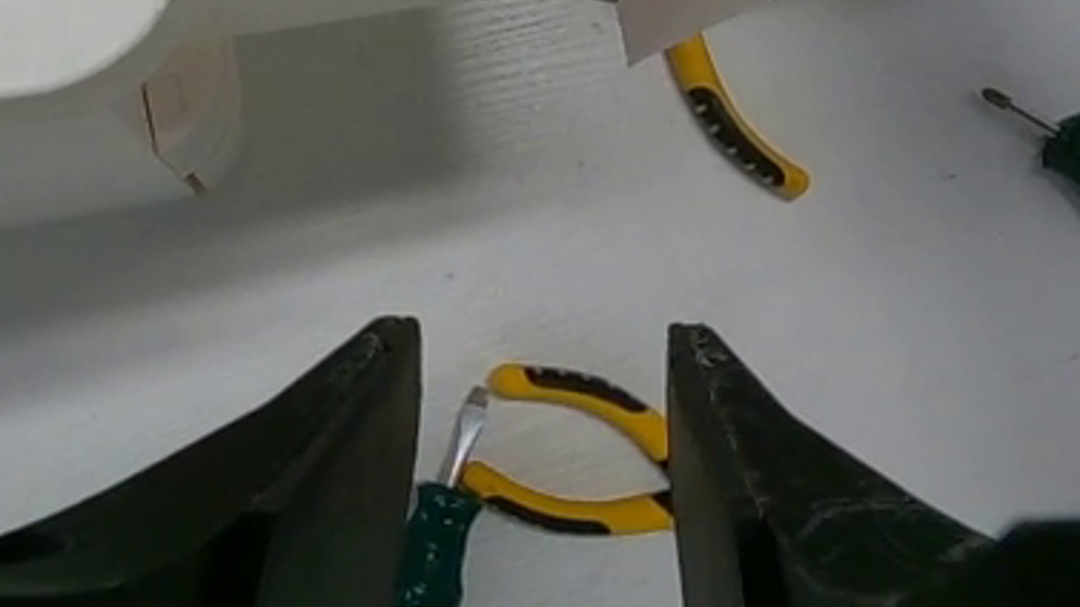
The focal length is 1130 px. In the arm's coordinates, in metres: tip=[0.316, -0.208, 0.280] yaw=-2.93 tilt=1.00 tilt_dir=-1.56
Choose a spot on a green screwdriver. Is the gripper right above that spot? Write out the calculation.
Green screwdriver: pixel (431, 568)
Where the gripper would land: (344, 326)
Gap right in the image ~ 0.028 m
Gap up in the image ~ -0.082 m
Image right, in the arm's axes = (cos(yaw), sin(yaw)) = (cos(-2.93), sin(-2.93)) = (-0.978, -0.210)
Image up, in the arm's axes = (-sin(yaw), cos(yaw)) = (0.210, -0.978)
Move = gap right * image right + gap up * image up = 0.028 * (-0.978, -0.210) + (-0.082) * (0.210, -0.978) = (-0.045, 0.074) m
Target = tip + move = (0.316, -0.208) + (-0.045, 0.074) = (0.271, -0.134) m
Distance to move = sqrt((-0.045)**2 + 0.074**2) = 0.087 m
Lined up (within 0.02 m)? 0.087 >= 0.02, so no
